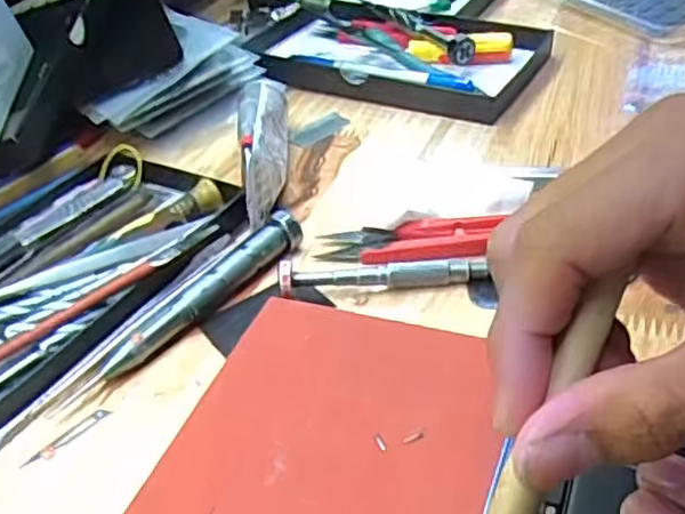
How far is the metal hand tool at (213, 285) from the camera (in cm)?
30.3
